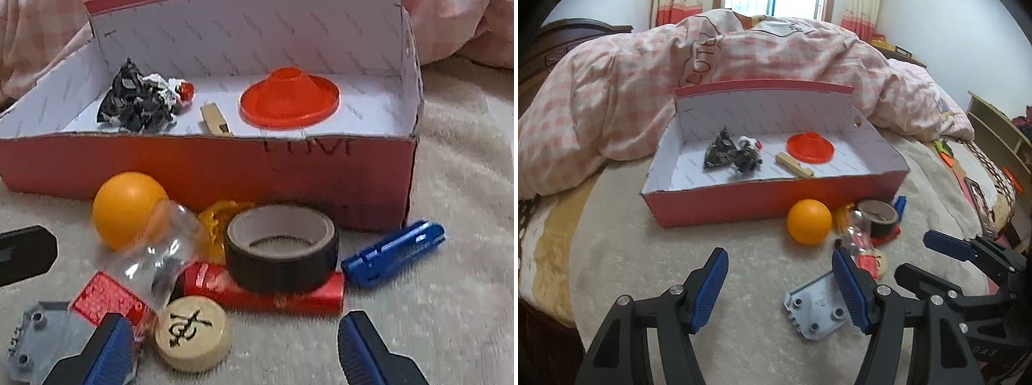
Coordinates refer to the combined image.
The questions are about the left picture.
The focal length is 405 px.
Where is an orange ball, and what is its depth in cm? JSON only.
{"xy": [127, 207], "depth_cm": 18.1}
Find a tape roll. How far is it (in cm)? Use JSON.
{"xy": [282, 257], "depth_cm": 14.9}
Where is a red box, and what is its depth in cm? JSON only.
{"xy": [172, 168], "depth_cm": 19.7}
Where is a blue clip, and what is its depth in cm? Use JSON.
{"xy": [396, 260], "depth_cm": 16.1}
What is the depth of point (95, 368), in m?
0.087
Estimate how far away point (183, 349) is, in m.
0.147
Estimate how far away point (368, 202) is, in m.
0.174
